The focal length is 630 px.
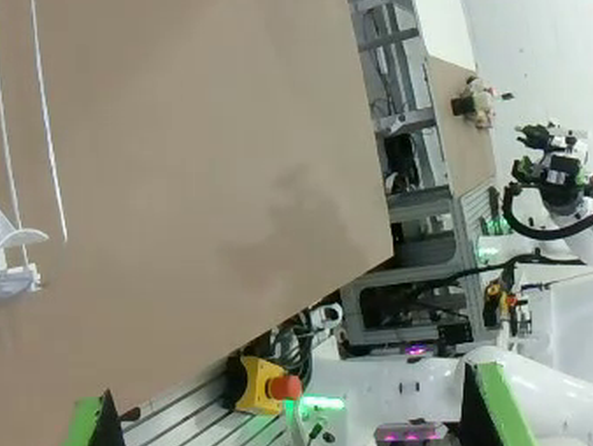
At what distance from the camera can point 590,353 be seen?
277.9 cm

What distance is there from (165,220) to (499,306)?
255.7 cm

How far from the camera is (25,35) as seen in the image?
495 mm

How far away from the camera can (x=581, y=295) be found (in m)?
2.91

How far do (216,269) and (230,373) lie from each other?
11.44 inches

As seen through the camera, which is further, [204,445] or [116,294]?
[204,445]

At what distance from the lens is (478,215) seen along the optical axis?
10.065 ft

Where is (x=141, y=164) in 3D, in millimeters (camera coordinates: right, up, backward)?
(-154, 58, -616)

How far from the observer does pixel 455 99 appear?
3.04 m

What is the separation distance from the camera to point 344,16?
120.0cm

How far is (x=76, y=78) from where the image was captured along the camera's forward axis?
0.55 m

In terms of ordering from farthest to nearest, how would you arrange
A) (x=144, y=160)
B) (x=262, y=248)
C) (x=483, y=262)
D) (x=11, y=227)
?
(x=483, y=262), (x=262, y=248), (x=144, y=160), (x=11, y=227)

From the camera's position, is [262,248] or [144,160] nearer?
[144,160]

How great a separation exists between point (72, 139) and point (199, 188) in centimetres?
18.9

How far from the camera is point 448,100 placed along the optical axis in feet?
9.42

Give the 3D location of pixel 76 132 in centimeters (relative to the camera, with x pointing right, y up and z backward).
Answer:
(-19.7, 8.1, -54.0)

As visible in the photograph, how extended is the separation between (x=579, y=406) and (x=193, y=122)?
0.68 m

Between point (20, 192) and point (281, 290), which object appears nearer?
point (20, 192)

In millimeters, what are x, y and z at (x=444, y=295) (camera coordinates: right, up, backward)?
(740, -362, -3086)

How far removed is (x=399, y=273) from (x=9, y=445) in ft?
8.81

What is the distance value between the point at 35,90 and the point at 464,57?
3310 millimetres

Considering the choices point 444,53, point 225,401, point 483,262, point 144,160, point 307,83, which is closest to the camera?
point 144,160

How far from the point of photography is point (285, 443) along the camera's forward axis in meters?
1.05
